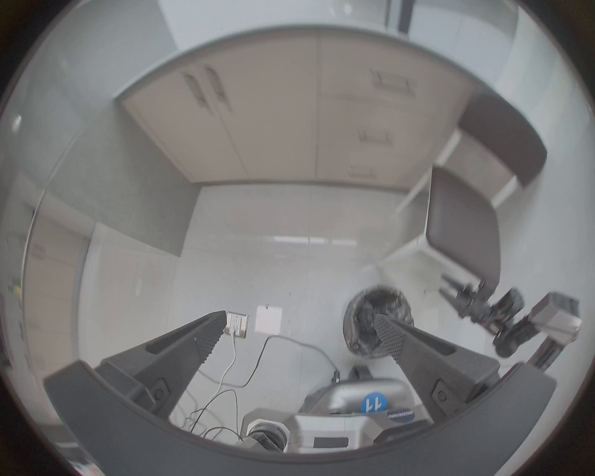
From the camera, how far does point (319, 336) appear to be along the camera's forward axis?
2.249 feet

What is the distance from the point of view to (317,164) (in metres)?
0.736

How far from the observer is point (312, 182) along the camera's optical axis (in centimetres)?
96.6

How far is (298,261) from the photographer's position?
81.2cm

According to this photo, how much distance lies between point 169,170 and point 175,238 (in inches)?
15.21

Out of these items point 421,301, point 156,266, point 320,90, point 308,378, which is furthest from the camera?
point 156,266

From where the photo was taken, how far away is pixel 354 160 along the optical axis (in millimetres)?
683

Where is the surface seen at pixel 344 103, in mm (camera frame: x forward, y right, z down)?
(430, 160, -454)

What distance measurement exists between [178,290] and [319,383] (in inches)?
35.98

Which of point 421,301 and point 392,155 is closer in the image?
point 392,155

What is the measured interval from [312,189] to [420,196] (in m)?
0.746

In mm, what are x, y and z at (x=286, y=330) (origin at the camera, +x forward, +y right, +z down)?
(703, -52, 442)

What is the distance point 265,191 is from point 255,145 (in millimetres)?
349

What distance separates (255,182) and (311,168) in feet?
1.353

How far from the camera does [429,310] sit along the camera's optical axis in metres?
0.679

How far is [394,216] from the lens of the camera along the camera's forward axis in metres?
0.868

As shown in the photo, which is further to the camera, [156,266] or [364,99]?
[156,266]

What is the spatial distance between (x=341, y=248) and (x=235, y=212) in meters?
0.648

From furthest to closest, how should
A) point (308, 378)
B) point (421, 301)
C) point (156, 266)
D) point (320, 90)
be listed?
point (156, 266) → point (421, 301) → point (308, 378) → point (320, 90)

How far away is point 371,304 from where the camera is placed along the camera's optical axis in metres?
0.555

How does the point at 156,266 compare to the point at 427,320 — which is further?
the point at 156,266

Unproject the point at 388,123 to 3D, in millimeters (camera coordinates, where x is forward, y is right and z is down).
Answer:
(470, 339, -429)

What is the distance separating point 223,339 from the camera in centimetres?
69.7
